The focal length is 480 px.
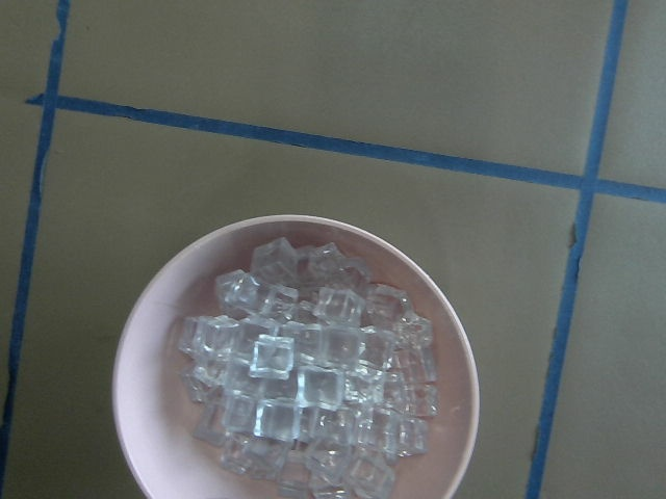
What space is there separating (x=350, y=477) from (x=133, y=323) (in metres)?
0.161

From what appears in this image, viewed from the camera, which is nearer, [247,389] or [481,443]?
[247,389]

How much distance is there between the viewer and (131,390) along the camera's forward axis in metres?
0.280

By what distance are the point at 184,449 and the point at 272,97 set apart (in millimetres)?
252

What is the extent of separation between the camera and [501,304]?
351 millimetres

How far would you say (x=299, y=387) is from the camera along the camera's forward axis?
11.56 inches

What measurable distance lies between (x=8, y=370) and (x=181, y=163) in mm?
211

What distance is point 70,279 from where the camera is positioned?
36.8cm

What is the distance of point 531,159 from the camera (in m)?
0.348

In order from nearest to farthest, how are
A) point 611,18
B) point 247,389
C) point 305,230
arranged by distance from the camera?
point 305,230, point 247,389, point 611,18

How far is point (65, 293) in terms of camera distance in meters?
0.369

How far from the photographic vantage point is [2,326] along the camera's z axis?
1.219 feet

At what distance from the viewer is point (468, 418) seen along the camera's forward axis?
265 mm

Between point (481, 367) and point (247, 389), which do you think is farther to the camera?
point (481, 367)

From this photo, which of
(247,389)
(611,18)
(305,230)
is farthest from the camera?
(611,18)

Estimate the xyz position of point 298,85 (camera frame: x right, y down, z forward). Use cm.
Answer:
(-2.7, -12.0, 35.5)

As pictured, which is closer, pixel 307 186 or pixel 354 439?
pixel 354 439

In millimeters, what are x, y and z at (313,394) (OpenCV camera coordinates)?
(-13, 90, 294)

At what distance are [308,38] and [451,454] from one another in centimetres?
29.6

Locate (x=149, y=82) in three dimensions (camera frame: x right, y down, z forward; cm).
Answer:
(-13.9, -12.4, 36.0)

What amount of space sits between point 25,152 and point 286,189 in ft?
0.665

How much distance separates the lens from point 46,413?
0.372 meters

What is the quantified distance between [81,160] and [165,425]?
207mm
